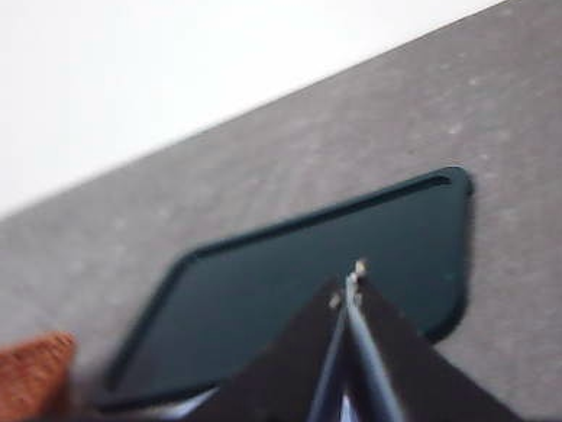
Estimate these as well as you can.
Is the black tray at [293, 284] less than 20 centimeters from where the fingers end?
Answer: Nope
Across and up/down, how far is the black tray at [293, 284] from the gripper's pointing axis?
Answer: Left by 3.7 centimeters; down by 16.1 centimeters
